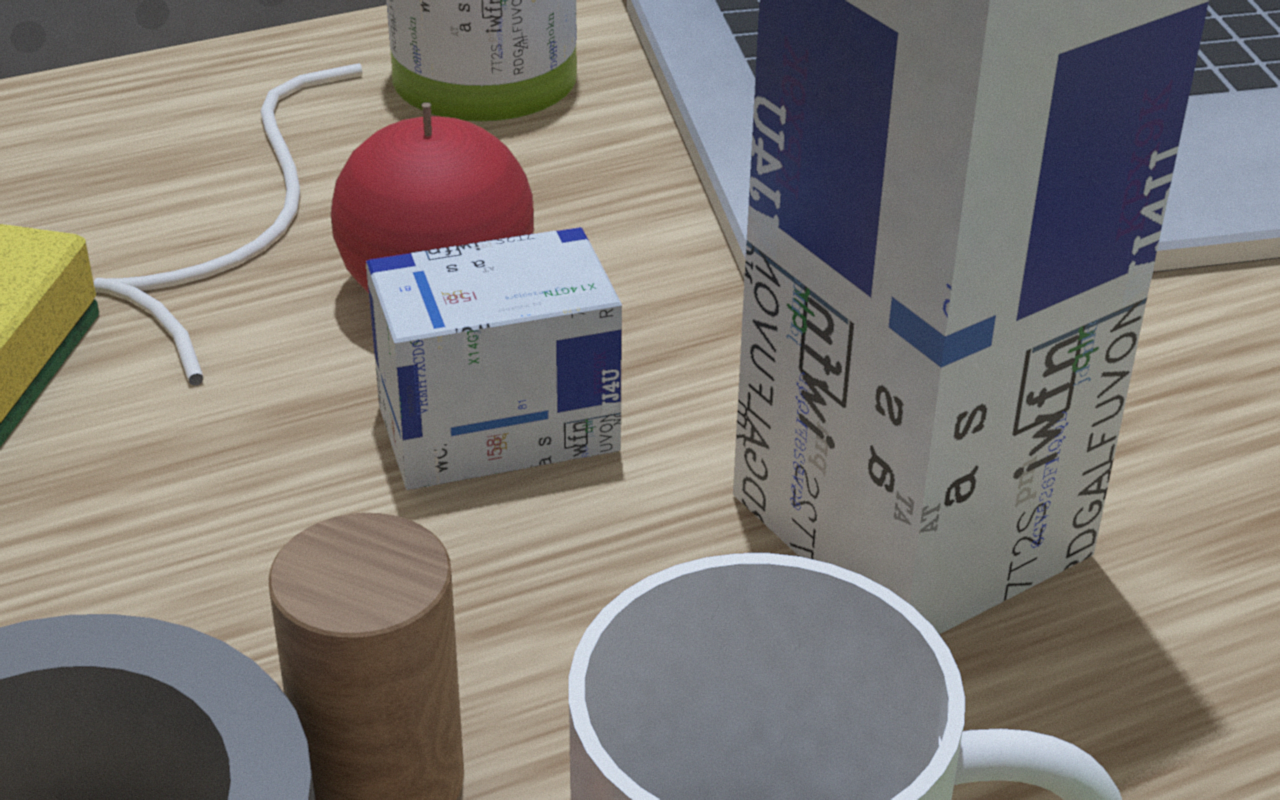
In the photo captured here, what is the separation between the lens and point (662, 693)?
421 mm

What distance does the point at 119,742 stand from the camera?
0.452 metres

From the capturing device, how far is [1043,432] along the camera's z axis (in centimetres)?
49.2

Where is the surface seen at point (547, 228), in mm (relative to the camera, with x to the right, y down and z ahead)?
(-31, -58, 666)

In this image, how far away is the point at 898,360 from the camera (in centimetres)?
46.6

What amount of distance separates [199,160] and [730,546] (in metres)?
0.269

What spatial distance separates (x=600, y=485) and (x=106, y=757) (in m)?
0.165

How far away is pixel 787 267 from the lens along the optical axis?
493 millimetres

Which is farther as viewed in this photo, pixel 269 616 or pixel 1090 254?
pixel 269 616

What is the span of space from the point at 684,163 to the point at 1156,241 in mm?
253

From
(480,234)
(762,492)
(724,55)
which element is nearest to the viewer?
(762,492)

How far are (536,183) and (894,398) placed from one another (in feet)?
0.814

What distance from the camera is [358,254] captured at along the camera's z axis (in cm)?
59.8

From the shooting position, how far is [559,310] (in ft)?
1.762

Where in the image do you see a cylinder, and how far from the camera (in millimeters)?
(371, 657), 422 millimeters

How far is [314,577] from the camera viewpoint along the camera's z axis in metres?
0.431

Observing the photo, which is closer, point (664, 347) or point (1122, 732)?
point (1122, 732)

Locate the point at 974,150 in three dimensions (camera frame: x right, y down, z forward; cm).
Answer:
(7.1, -5.3, 41.8)
